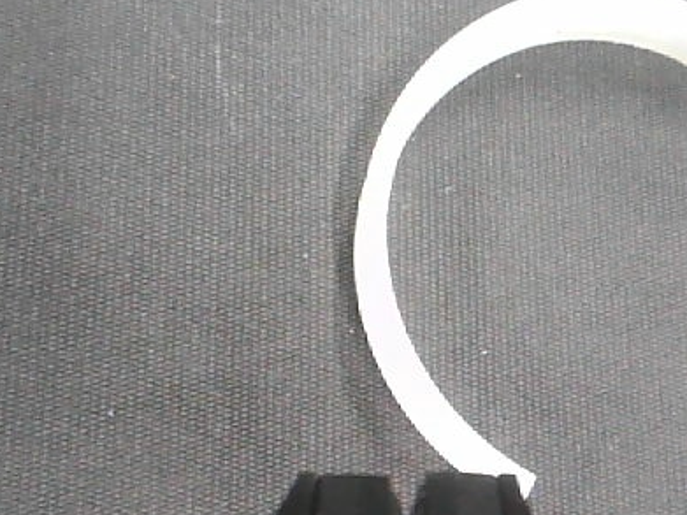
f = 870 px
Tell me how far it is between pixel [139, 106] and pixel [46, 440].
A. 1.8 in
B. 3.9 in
B
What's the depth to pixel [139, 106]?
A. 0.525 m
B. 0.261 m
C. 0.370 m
B
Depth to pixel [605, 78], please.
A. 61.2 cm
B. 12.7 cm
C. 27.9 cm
C
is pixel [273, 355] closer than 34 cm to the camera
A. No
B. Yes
B
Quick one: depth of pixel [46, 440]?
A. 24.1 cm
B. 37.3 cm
A
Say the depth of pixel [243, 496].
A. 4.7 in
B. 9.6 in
B
